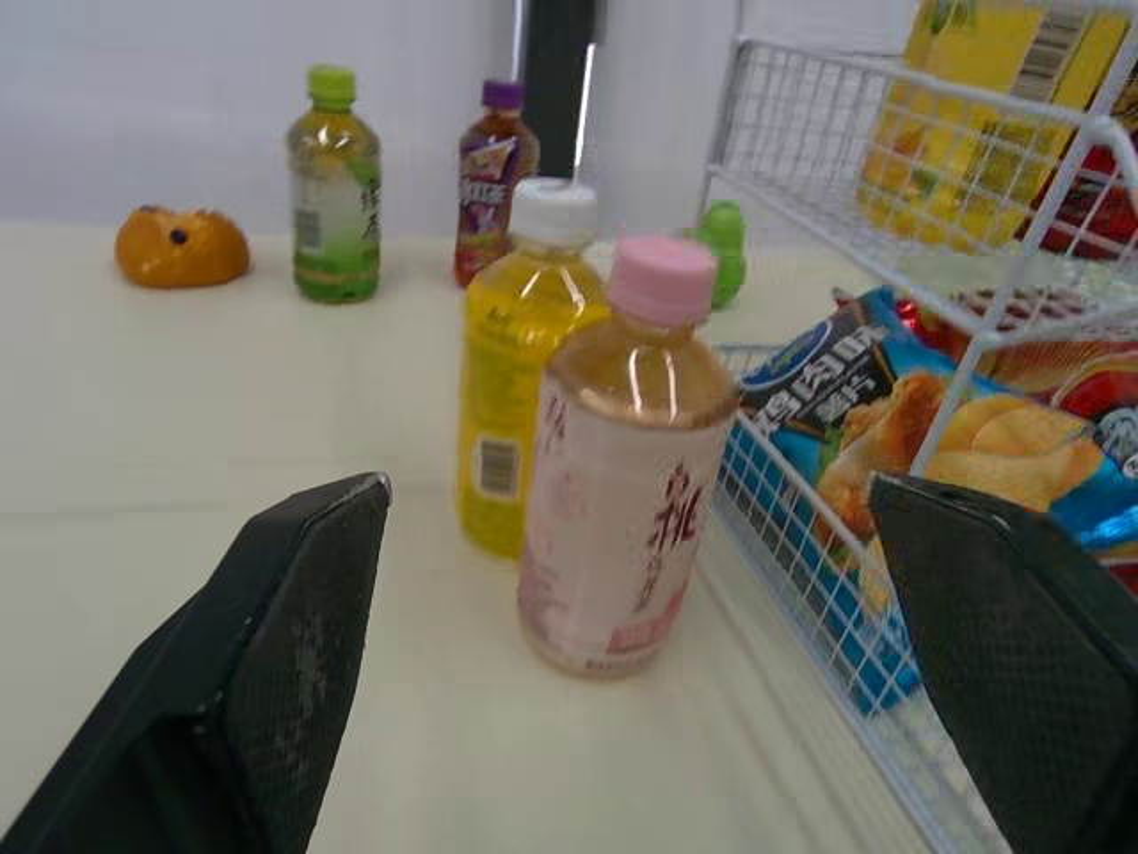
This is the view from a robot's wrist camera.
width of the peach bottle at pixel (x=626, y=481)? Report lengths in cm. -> I'd estimate 5.8 cm.
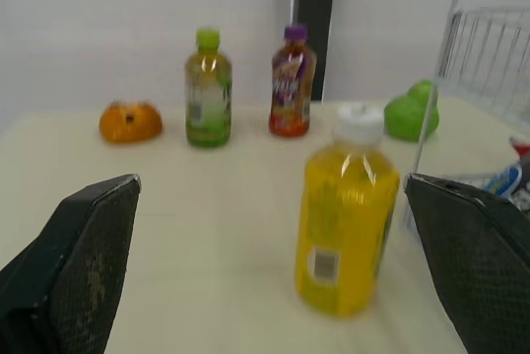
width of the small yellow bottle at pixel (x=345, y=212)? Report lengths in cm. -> I'd estimate 5.8 cm.
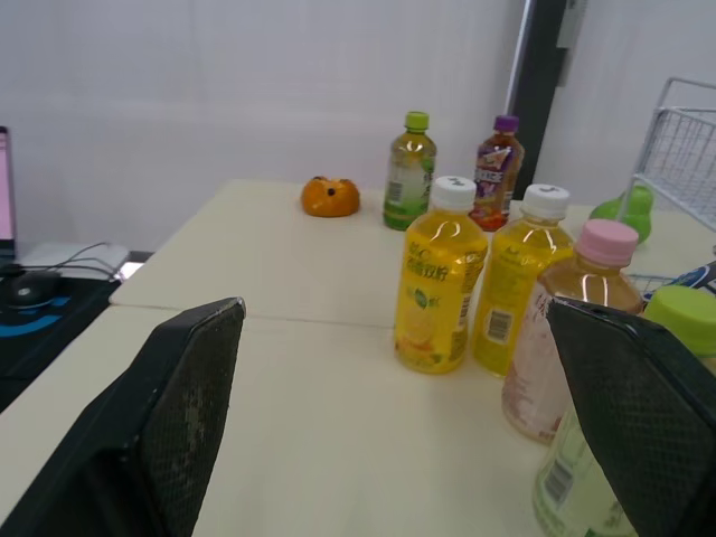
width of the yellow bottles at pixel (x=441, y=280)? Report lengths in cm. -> I'd estimate 5.6 cm.
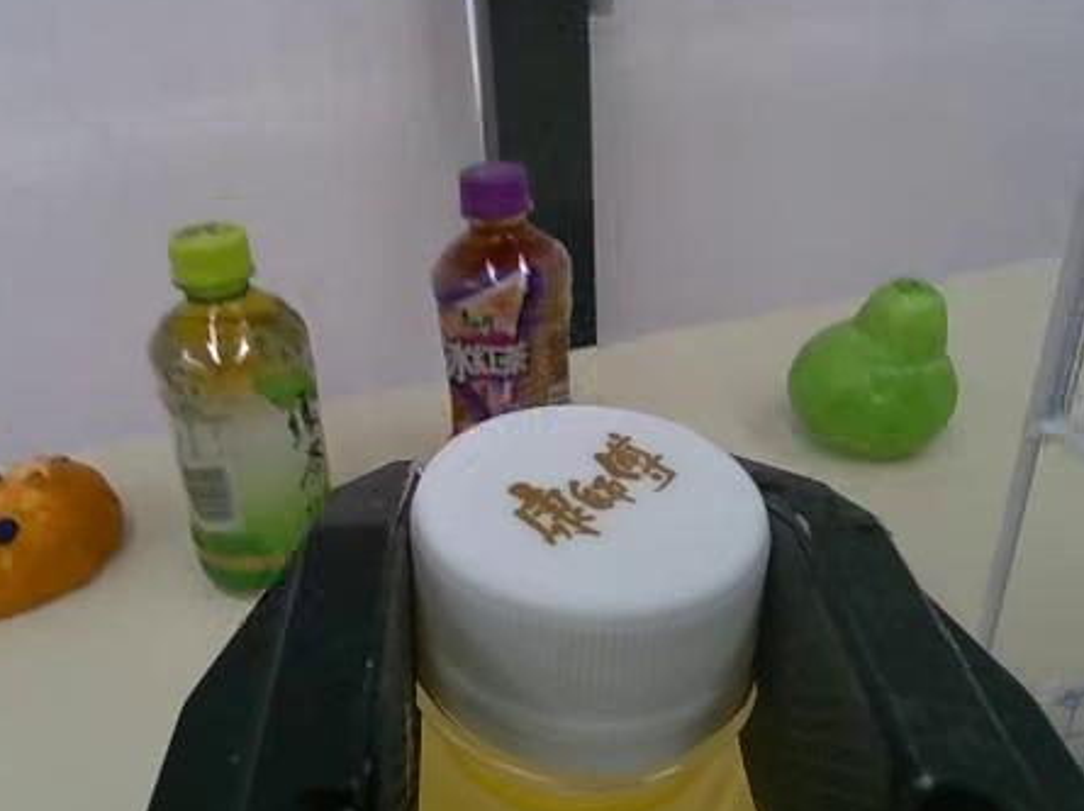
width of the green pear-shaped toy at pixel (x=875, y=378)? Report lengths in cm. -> I'd estimate 8.0 cm.
